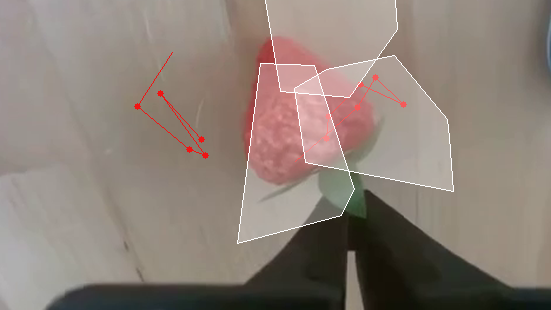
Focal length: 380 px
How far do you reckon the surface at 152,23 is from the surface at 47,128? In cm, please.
4.0
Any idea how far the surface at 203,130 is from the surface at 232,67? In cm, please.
1.9
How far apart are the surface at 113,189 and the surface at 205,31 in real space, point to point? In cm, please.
5.3
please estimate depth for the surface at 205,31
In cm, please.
9.5
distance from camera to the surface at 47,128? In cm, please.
10.5
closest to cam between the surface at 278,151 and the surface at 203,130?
surface at 278,151
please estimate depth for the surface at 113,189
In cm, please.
11.3
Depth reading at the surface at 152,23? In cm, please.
9.4
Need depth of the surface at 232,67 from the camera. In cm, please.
9.9
